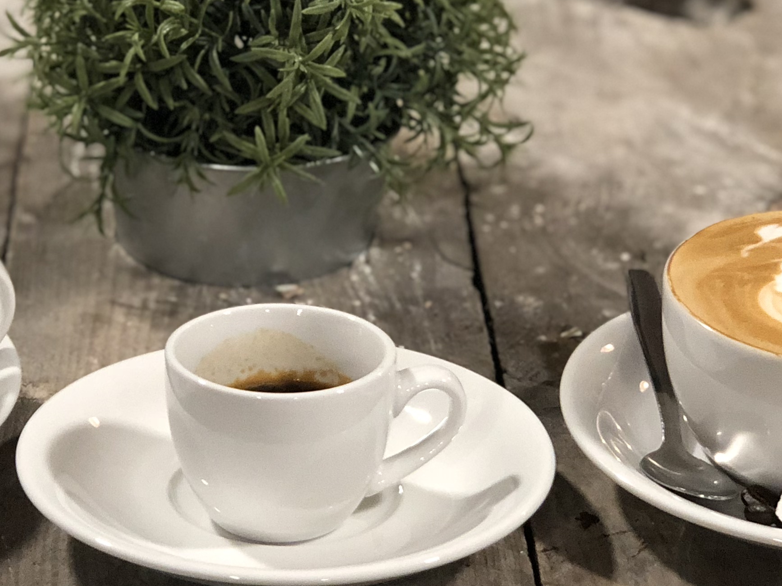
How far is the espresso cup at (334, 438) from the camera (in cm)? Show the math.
Opposite edges: (168, 419), (464, 419)
Actual span ≈ 11.5 cm
Apparent span = 464 - 168 = 296 px
Focal length ≈ 1810 px
Depth = focal length · actual span / apparent span = 1810 · 11.5 / 296 = 70.3 cm
